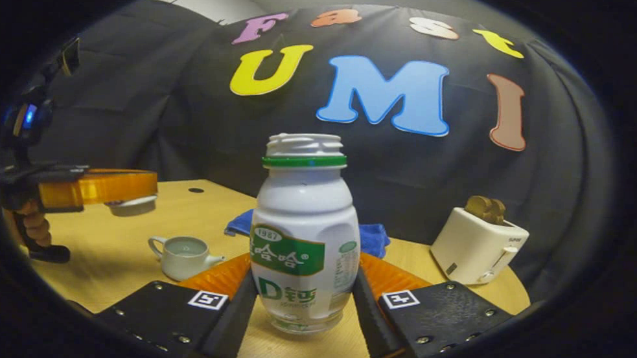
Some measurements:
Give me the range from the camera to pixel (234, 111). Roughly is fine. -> 76cm
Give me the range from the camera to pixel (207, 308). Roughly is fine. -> 6cm
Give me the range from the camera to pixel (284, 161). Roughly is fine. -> 9cm
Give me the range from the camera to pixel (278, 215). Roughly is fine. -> 9cm
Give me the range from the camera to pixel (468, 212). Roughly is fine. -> 41cm
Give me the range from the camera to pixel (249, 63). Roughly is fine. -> 73cm
